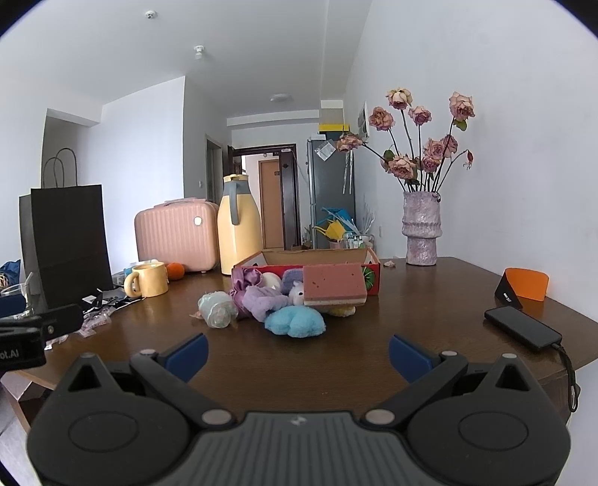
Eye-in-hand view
> Is it the point at 264,404 or the point at 284,71 that's closer to the camera?
A. the point at 284,71
B. the point at 264,404
B. the point at 264,404
> In this picture, how far from the camera is the point at 311,49?
A. 92 inches
B. 177 inches
A. 92 inches
> What's farther from the viewpoint: the point at 384,311 or the point at 263,408?
A. the point at 263,408
B. the point at 384,311
B. the point at 384,311
> the depth at the point at 316,237?
A. 281 inches
B. 138 inches
C. 67 inches
B. 138 inches
> what depth is the point at 199,276 at
A. 34 inches
B. 67 inches
C. 24 inches
D. 48 inches
A. 34 inches
